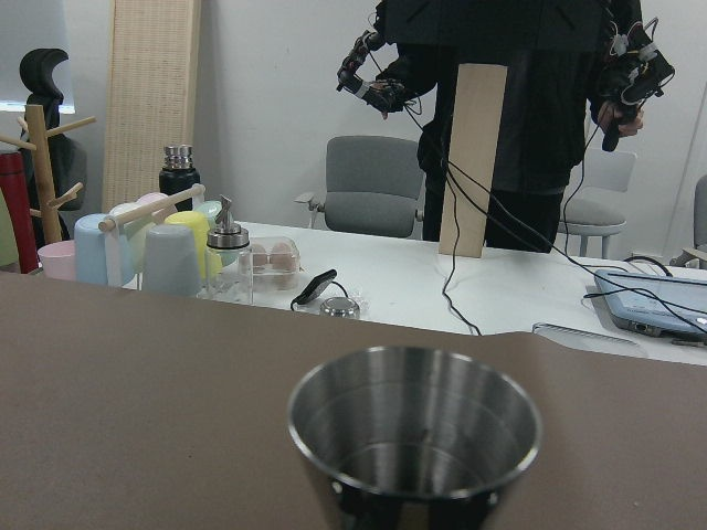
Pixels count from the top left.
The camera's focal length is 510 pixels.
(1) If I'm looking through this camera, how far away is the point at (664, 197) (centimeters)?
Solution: 221.5
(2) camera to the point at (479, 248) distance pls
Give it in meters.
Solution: 1.112
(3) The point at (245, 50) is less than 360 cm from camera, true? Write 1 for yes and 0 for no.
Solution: 1
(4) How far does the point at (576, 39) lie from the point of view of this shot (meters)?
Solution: 0.953
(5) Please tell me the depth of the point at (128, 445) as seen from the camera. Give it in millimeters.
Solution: 356
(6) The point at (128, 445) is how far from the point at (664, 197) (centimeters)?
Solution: 242.5
